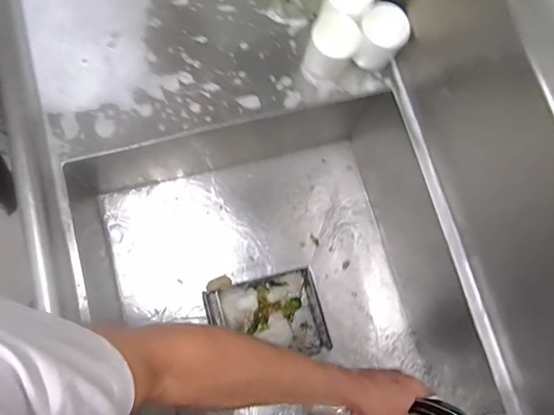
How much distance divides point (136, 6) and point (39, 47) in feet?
0.52

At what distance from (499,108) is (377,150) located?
0.910 ft

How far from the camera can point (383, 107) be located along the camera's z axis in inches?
30.86

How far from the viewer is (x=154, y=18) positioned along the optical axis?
63.9 centimetres

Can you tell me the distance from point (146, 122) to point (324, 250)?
407 mm

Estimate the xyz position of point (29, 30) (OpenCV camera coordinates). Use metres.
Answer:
(-0.376, -0.268, 0.597)

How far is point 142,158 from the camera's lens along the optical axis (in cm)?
76.7

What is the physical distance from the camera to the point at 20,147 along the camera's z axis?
507 millimetres

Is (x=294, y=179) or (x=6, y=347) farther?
(x=294, y=179)

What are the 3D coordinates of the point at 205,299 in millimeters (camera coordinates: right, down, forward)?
(-133, 169, 758)

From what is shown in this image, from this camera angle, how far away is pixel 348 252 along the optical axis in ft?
2.69

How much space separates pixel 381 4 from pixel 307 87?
0.483 ft

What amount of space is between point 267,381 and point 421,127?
427 millimetres

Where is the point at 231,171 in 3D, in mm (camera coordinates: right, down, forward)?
(-93, -69, 819)

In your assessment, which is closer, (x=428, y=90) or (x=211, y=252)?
(x=428, y=90)

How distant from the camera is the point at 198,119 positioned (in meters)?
0.62

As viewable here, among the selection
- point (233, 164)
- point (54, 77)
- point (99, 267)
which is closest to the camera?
point (54, 77)

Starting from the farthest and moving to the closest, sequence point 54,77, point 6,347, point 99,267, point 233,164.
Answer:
1. point 233,164
2. point 99,267
3. point 54,77
4. point 6,347

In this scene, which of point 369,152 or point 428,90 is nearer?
point 428,90

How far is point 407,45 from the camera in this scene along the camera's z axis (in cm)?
61.6

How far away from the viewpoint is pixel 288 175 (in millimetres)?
833

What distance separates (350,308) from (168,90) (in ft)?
1.64

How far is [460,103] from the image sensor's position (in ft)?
1.96
